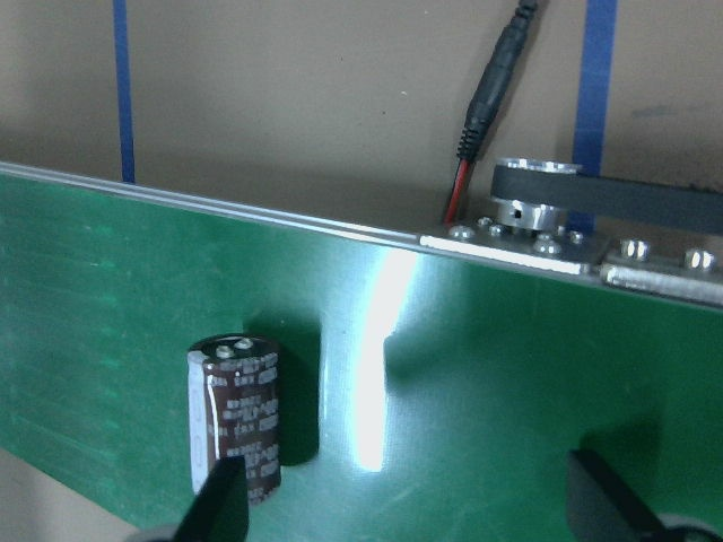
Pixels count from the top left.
Find the real distance, not the image one, between point (277, 26) and point (49, 185). [mm] Close to 126 mm.
Tell me the distance from the viewpoint to point (330, 472). [mm] It's about 182 mm away.
Out of point (269, 192) and point (428, 132), which is closer in? Point (428, 132) is closer.
Point (6, 447) farther than point (586, 401) by, in mm? Around 141 mm, I think.
distance from point (428, 132) to point (269, 192), in mm? Looks like 88 mm.
